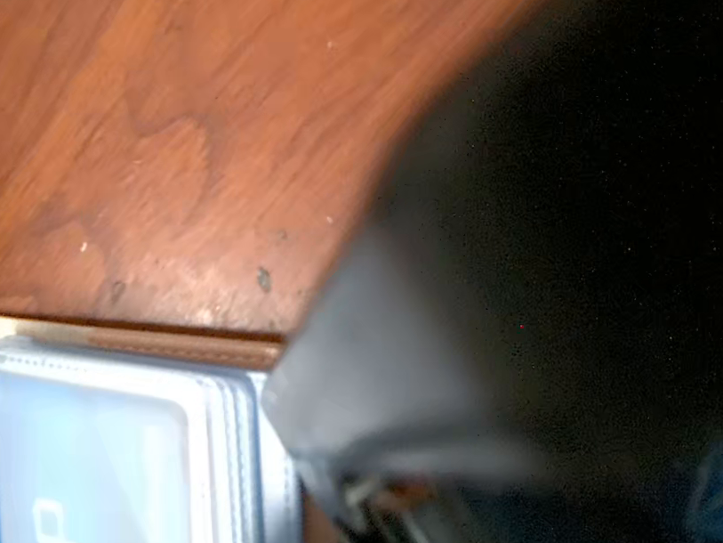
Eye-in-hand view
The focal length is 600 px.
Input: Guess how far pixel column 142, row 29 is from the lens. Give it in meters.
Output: 0.104
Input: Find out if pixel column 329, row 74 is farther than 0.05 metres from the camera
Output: Yes.
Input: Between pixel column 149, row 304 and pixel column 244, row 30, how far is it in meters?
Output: 0.051
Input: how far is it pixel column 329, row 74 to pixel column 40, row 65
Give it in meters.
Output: 0.064
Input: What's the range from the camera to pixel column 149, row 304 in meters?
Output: 0.112
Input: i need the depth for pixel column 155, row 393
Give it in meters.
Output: 0.110
